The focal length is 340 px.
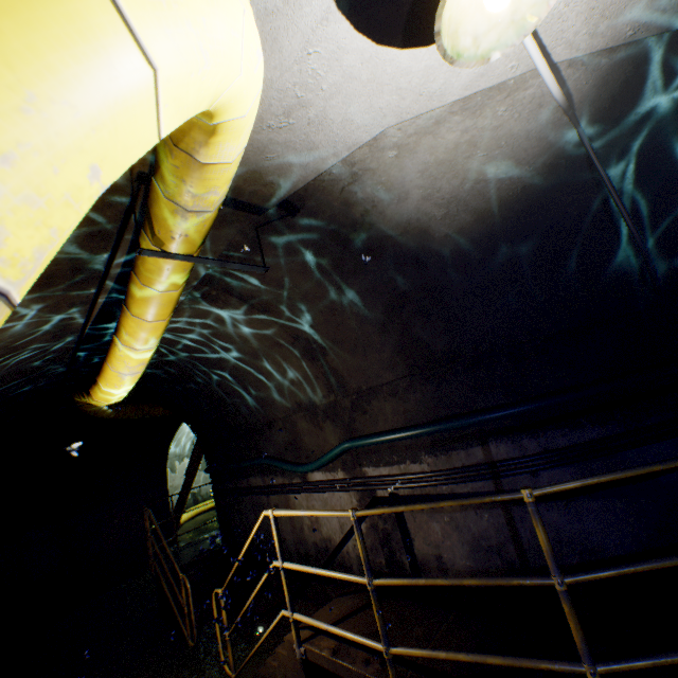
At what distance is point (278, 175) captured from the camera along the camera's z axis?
2.47 metres

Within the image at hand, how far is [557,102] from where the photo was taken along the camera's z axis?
200 centimetres

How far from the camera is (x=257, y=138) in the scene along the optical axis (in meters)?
2.12

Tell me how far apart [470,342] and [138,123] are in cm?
342

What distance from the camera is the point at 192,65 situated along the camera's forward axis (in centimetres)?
74

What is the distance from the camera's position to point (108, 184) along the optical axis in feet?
2.12

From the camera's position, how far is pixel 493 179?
113 inches

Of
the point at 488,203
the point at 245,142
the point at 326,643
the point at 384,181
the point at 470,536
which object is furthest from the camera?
the point at 470,536

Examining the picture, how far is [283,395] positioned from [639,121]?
199 inches

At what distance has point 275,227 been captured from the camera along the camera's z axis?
3150 mm

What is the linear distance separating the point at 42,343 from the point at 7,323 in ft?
3.53

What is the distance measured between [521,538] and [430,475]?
100cm

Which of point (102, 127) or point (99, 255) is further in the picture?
point (99, 255)

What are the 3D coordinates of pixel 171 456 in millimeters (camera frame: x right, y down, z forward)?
(-7434, 5182, 15008)

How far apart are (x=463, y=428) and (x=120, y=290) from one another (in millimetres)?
3844

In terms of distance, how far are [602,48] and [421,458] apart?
3707mm

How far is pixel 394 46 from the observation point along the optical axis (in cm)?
179

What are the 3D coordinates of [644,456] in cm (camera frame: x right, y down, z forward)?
(290, 111, 321)

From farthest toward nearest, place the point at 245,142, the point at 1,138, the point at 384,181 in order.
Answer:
the point at 384,181, the point at 245,142, the point at 1,138

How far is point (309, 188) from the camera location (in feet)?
9.21

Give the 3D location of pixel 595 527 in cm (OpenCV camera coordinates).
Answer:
(239, 175, 316)

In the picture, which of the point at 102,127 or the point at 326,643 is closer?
the point at 102,127

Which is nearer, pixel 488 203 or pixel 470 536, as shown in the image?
pixel 488 203
